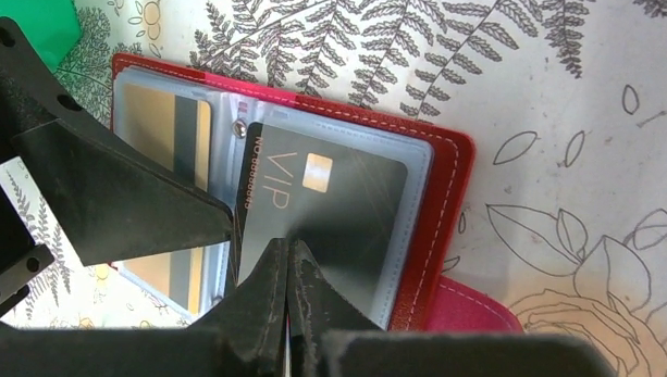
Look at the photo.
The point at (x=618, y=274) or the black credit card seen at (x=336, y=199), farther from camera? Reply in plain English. Of the point at (x=618, y=274) and the black credit card seen at (x=336, y=199), the camera is farther from the black credit card seen at (x=336, y=199).
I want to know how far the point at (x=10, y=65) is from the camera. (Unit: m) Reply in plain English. From where the picture was taken, the point at (x=10, y=65) is about 0.157 meters away.
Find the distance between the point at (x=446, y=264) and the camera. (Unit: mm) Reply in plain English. Measured from the camera, the point at (x=446, y=264) is 138 millimeters away.
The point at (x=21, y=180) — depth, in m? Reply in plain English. The point at (x=21, y=180) appears at a camera distance of 0.278 meters.
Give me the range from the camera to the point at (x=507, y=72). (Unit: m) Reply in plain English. In camera coordinates, the point at (x=507, y=72) has a depth of 0.124 meters.
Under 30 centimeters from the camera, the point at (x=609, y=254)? Yes.
